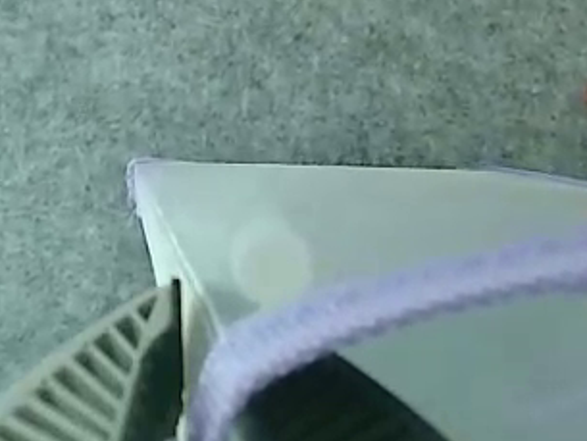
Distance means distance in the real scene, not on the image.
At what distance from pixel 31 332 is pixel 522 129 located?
193 mm

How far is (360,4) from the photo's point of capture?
33.3 centimetres

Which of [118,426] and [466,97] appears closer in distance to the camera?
[118,426]

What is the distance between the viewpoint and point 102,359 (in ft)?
0.377

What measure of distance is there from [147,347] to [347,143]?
207 mm

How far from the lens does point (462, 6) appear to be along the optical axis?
0.342 m

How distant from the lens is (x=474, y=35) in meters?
0.340

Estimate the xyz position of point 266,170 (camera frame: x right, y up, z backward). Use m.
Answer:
(-0.010, 0.018, -0.307)

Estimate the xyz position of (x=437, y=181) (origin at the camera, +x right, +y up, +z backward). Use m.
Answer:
(0.052, 0.014, -0.313)

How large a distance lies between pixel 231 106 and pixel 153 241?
0.190 feet

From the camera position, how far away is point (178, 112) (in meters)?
0.306

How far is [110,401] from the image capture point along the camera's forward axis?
0.350 ft

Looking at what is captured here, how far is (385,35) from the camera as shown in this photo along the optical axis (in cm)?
33.2

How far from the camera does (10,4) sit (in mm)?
301

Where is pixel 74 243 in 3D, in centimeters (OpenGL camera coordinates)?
(-7.3, -0.8, -28.6)

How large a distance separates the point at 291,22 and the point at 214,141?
2.26 inches

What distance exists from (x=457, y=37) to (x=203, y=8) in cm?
10.0

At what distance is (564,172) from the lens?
0.334 meters

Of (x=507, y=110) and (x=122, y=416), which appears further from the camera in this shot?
(x=507, y=110)

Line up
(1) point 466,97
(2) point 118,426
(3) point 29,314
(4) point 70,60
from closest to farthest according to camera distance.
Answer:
1. (2) point 118,426
2. (3) point 29,314
3. (4) point 70,60
4. (1) point 466,97

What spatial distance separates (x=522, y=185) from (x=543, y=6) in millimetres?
81

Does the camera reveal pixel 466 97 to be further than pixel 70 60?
Yes

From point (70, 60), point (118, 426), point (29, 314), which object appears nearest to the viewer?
point (118, 426)
